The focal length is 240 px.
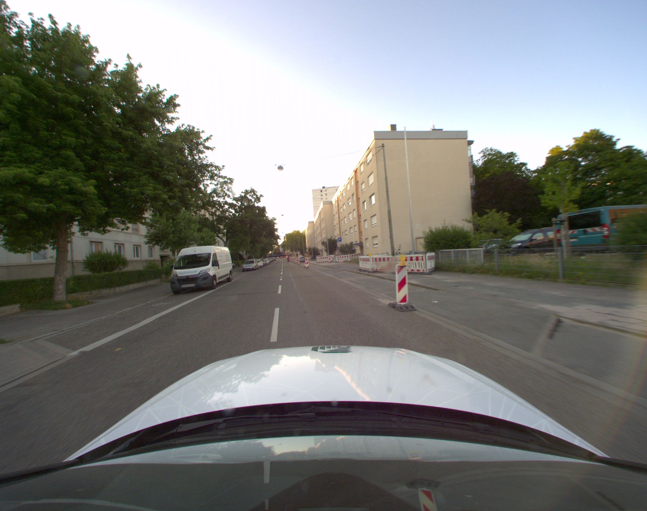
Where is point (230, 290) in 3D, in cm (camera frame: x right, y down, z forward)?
(-484, 177, 1201)

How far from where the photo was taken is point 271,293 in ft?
33.8

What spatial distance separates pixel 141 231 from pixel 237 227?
11128mm

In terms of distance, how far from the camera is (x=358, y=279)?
14.2 metres

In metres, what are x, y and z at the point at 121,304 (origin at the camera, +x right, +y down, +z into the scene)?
(-8.68, 2.09, 10.18)

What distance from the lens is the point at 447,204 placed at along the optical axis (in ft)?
101

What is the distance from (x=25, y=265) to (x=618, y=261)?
3537 cm

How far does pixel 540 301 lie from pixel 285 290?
360 inches

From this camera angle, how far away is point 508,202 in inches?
1084

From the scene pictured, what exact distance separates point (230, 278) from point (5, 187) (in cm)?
1064

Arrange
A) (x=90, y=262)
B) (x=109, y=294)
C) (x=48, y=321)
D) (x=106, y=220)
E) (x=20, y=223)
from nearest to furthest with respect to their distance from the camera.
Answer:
(x=48, y=321)
(x=20, y=223)
(x=106, y=220)
(x=109, y=294)
(x=90, y=262)

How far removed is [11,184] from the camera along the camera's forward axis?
6825mm

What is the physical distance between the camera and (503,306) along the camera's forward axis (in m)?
5.84

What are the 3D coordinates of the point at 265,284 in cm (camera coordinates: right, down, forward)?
(-359, 174, 1400)

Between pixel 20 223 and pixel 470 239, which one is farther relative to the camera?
pixel 470 239

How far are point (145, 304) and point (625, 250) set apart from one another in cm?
1686

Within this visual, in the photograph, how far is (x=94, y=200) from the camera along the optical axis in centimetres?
868

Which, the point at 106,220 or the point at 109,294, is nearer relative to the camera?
the point at 106,220

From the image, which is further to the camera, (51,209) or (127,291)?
(127,291)

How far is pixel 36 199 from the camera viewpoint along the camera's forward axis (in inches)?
303

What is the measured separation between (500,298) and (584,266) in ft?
15.2

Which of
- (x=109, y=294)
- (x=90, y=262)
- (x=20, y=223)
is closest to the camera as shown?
(x=20, y=223)

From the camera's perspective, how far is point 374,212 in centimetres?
3163
